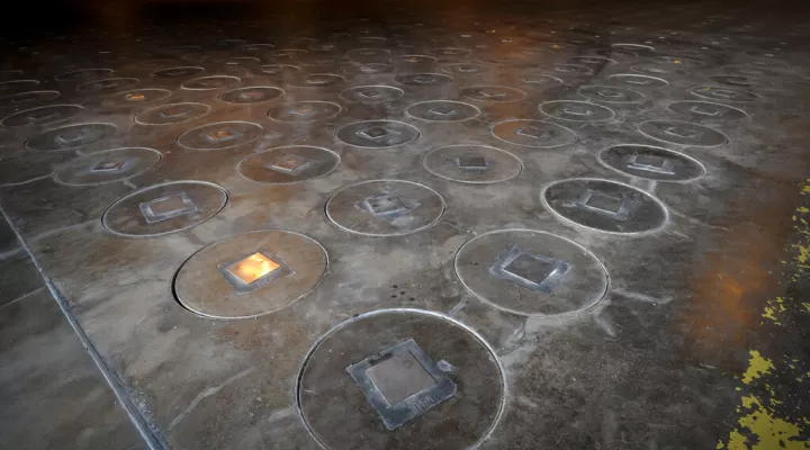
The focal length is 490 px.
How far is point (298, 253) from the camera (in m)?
3.24
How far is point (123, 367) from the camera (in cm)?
248.3
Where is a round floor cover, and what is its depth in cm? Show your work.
Pixel: (250, 275)
Endpoints: (174, 291), (326, 257)
Apparent size = sqrt((326 - 174)**2 + (291 - 257)**2) = 156 px
Real size ~ 97.1 cm
Depth = focal length * real size / apparent size = 490 * 97.1 / 156 = 305.0 cm
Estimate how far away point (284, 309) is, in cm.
280.4
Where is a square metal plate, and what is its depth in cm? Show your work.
Pixel: (402, 383)
Endpoints: (347, 371), (455, 390)
Apparent size = sqrt((455 - 347)**2 + (390 - 371)**2) = 110 px
Real size ~ 53.6 cm
Depth = focal length * real size / apparent size = 490 * 53.6 / 110 = 238.8 cm
